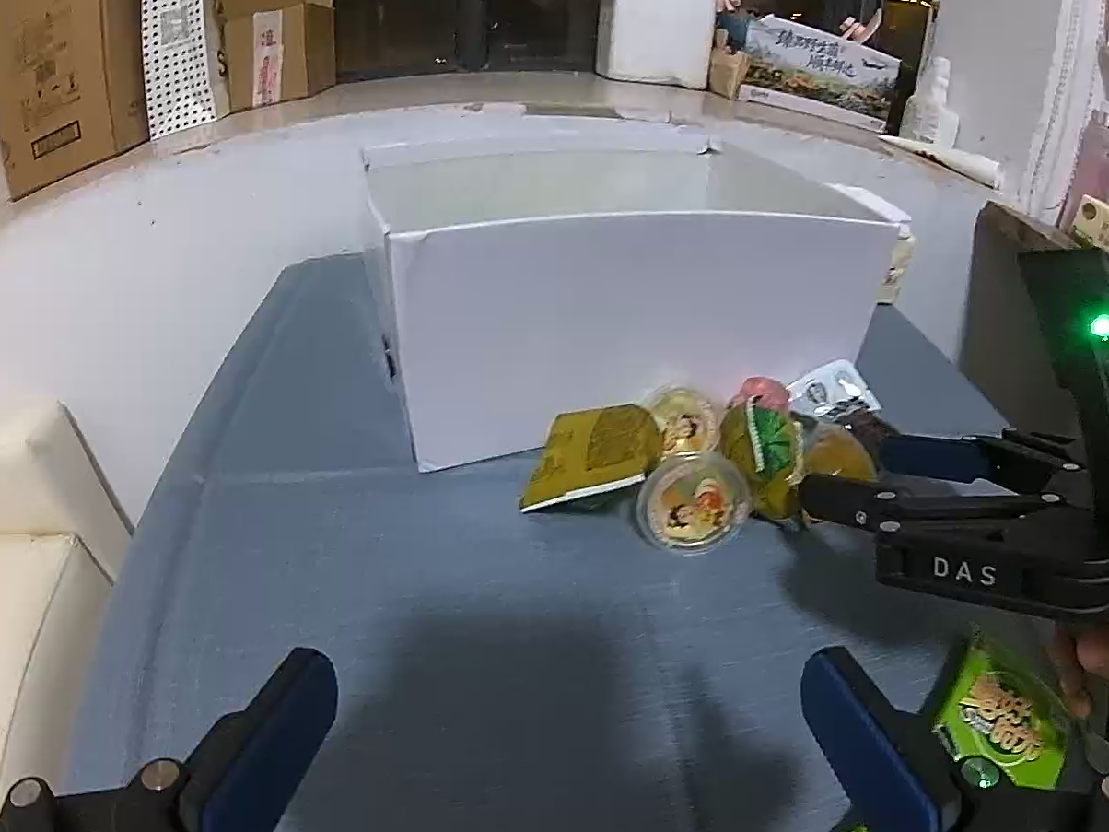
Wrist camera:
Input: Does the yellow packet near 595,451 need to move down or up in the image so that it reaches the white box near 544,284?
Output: up
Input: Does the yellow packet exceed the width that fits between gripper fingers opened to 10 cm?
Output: nope
